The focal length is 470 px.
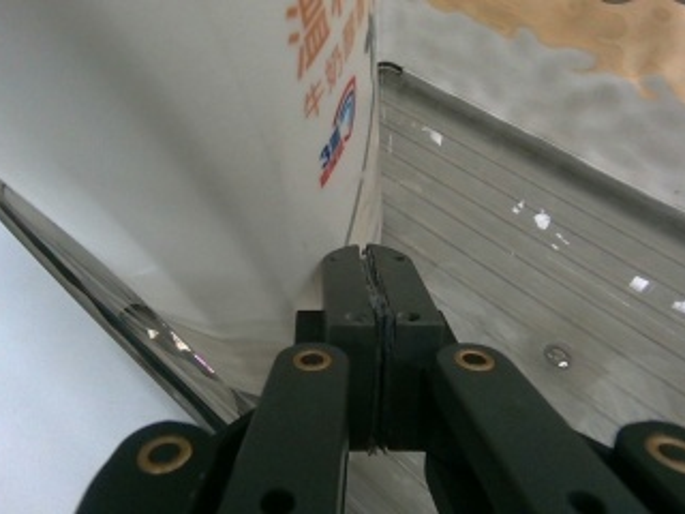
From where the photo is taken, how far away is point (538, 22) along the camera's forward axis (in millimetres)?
153

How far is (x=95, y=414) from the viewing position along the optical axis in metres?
0.156

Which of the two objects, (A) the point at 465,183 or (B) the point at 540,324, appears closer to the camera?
(B) the point at 540,324

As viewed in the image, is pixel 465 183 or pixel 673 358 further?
pixel 465 183

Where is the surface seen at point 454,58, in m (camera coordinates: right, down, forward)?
(0.045, -0.080, 0.188)

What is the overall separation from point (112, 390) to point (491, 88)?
0.598 ft

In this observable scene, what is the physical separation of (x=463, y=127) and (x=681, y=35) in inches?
3.07

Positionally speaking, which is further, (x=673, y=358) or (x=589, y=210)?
(x=589, y=210)

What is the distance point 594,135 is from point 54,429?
0.216 m

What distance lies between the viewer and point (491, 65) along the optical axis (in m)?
0.178

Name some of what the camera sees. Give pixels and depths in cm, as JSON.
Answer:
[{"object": "basket wall", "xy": [555, 215], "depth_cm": 17.4}]

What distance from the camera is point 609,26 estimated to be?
139 mm

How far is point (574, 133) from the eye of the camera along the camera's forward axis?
6.94 inches

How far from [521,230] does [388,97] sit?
0.269 ft

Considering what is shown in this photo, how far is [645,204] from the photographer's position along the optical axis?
172 millimetres

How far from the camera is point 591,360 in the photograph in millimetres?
150

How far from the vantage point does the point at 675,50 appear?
132 mm

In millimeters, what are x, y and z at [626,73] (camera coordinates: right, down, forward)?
(87, -57, 147)
